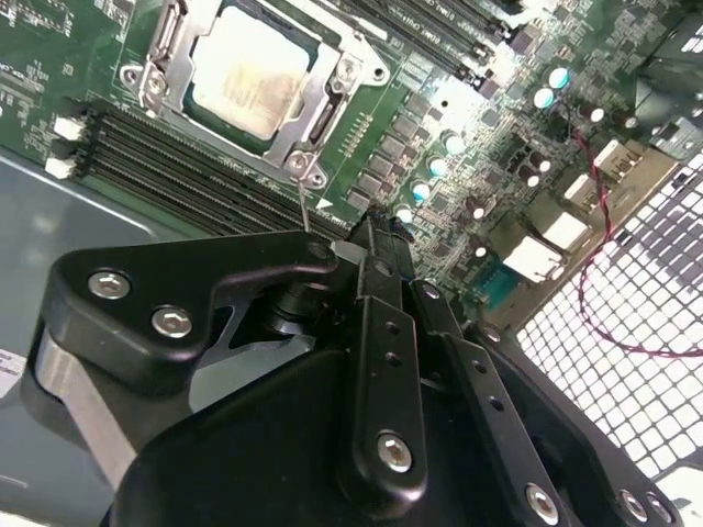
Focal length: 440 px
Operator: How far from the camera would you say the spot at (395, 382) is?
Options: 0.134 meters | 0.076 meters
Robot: 0.076 meters
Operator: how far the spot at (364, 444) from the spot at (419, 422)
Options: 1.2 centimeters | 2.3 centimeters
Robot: 1.2 centimeters
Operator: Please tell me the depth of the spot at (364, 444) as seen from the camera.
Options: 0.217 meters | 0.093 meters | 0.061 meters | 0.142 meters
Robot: 0.061 meters
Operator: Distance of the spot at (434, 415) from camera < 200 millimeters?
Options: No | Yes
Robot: Yes
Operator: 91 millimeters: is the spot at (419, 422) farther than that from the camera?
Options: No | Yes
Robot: No
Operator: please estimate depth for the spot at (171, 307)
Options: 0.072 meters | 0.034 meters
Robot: 0.072 meters
